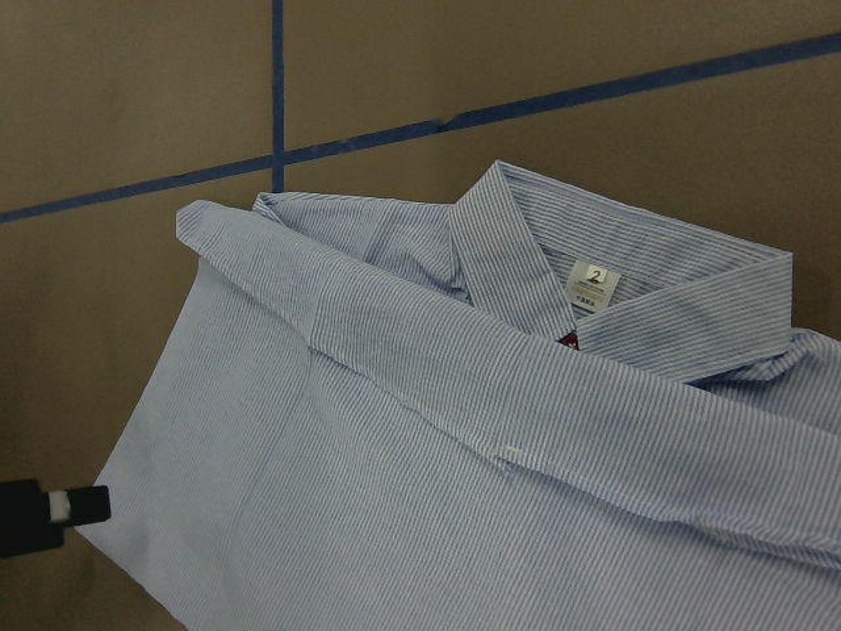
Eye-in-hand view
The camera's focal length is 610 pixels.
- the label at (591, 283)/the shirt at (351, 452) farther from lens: shirt
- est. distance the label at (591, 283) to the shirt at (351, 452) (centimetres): 18
